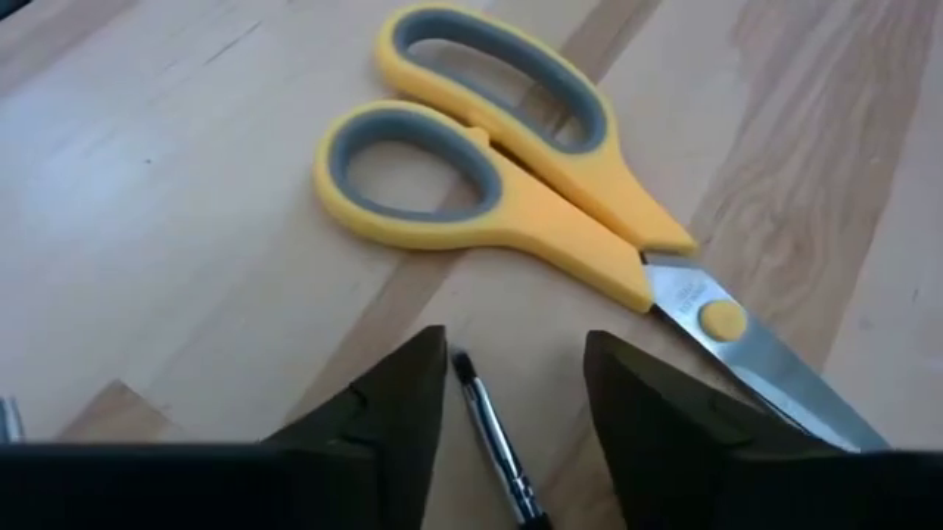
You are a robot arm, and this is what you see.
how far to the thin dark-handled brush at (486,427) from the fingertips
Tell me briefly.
Distance is 2.0 cm.
